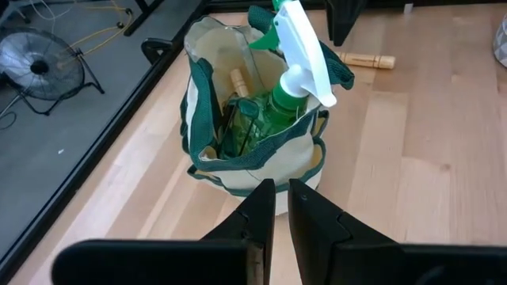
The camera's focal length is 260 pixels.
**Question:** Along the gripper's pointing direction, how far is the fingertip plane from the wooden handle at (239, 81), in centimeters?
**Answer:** 25.2

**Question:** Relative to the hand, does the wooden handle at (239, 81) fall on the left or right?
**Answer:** left

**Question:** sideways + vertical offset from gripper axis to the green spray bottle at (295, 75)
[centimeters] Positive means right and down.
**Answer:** +1.9, -3.8

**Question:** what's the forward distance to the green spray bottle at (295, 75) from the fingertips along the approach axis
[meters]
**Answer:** 0.105

